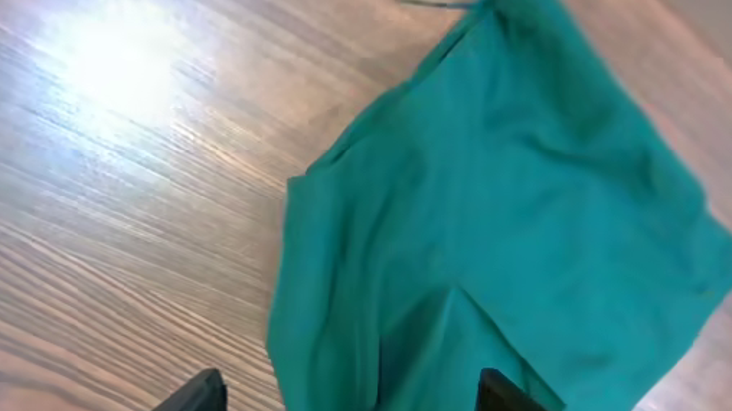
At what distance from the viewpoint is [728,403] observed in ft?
1.90

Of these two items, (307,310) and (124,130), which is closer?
(124,130)

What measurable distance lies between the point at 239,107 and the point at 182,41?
0.224 feet

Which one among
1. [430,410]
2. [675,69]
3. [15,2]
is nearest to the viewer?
[15,2]

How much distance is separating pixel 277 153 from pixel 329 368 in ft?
0.66

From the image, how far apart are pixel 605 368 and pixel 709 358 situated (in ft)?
0.51

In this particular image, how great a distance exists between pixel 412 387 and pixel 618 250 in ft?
0.89

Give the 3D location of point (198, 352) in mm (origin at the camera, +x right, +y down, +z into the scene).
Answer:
(-146, 128, 398)

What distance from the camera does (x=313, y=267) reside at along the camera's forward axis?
416 millimetres

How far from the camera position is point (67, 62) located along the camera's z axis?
35.9 centimetres

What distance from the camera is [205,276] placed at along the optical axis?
0.40m

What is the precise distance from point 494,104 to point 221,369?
35.5 cm

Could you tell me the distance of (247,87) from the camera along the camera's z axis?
1.303 feet

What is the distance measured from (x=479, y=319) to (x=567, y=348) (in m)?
0.12

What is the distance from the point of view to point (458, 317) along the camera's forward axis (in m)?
0.46

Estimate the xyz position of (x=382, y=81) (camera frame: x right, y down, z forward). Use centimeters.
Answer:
(1.5, -11.2, 43.0)

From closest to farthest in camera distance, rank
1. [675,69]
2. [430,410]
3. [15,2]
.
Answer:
[15,2] → [430,410] → [675,69]

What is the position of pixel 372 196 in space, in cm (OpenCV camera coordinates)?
(0.6, -0.7, 42.6)

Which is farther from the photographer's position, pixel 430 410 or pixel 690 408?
pixel 690 408

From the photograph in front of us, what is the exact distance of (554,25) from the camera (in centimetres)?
44.6

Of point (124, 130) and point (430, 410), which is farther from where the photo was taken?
point (430, 410)

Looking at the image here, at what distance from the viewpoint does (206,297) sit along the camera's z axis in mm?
397

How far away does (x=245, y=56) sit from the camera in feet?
1.30
